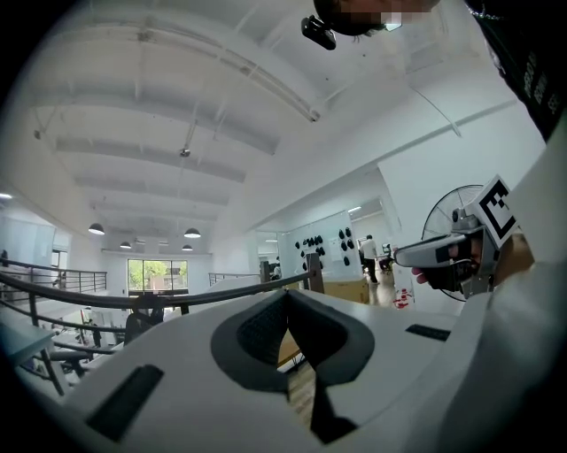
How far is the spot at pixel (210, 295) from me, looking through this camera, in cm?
88.6cm
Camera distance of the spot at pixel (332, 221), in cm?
368.9cm
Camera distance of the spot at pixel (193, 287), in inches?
202.0in
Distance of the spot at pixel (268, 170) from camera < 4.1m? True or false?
true
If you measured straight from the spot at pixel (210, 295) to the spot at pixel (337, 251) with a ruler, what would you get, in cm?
327.6cm
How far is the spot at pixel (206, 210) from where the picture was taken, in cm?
477.8cm
